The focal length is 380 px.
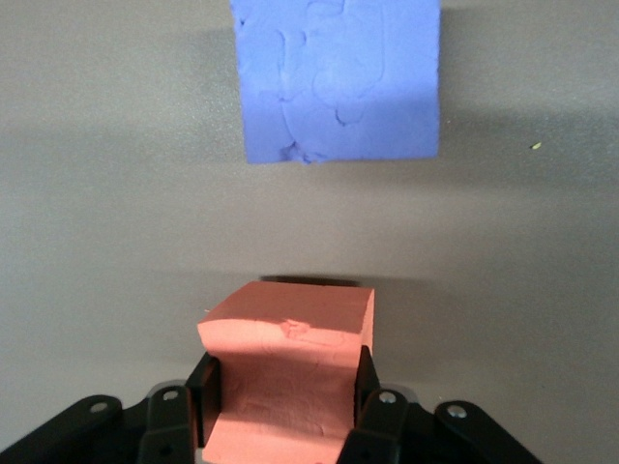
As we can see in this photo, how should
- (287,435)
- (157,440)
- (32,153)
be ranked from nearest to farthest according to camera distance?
(157,440) < (287,435) < (32,153)

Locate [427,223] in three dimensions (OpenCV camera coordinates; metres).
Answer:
(0.055, -0.006, 0.178)

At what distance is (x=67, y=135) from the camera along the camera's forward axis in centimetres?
19.4

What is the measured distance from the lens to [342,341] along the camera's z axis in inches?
5.20

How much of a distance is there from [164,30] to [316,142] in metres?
0.110

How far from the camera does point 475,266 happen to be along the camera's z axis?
0.590 ft

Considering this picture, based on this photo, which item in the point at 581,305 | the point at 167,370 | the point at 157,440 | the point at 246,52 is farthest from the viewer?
the point at 167,370

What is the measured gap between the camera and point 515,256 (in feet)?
0.576

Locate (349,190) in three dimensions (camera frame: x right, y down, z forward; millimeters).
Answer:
(18, -22, 179)

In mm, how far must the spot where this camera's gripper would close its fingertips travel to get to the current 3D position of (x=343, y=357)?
42

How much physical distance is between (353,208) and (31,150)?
0.175 m

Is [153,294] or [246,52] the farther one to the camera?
[153,294]

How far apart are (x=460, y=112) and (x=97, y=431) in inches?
6.86

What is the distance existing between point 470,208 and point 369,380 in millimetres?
93

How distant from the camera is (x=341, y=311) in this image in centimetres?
14.9

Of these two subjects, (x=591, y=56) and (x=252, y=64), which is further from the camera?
(x=591, y=56)

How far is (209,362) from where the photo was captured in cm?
14.1

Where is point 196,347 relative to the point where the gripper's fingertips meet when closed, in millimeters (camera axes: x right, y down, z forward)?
(-57, 3, 54)

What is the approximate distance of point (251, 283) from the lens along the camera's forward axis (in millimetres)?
186

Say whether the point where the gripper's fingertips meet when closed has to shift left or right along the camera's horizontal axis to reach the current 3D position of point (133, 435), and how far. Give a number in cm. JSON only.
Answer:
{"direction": "left", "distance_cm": 4.0}

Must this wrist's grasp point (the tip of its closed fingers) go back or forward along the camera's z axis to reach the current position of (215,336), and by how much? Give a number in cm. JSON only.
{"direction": "back", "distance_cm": 2.3}

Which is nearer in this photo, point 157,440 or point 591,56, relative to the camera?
point 157,440

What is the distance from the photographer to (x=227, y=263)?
20.0 cm

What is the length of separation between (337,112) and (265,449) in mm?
128

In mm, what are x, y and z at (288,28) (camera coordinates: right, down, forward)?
(-7, -61, 110)

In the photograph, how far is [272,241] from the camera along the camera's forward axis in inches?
7.59

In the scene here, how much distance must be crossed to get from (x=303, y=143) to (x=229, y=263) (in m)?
0.101
